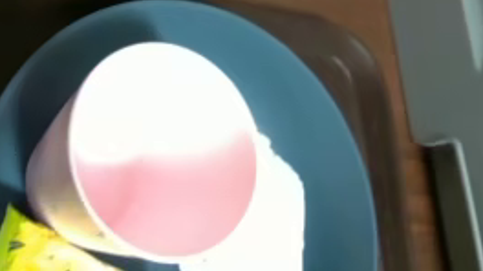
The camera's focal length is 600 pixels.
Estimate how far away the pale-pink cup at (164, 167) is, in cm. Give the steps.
Actual size ≈ 7.4 cm
Edge pixels: (68, 100), (239, 220)
Size in pixels = √((239 − 68)² + (220 − 100)²) = 209 px
Distance from the camera = focal length × actual size / size in pixels = 600 × 7.4 / 209 = 21.2 cm
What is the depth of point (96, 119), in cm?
19.3
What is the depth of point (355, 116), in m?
0.39
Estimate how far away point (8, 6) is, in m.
0.28
